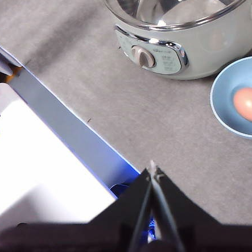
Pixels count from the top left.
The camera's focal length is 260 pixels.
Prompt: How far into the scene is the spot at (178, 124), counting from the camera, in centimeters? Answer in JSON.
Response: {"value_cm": 40.7}

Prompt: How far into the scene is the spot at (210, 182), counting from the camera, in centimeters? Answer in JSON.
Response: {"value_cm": 35.8}

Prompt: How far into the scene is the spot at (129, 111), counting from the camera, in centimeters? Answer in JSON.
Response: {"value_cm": 44.9}

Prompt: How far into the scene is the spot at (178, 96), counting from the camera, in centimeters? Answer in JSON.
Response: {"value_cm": 42.6}

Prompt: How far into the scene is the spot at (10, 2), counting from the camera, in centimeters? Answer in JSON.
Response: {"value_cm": 68.9}

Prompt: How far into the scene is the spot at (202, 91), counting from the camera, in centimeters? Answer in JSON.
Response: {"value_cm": 41.4}

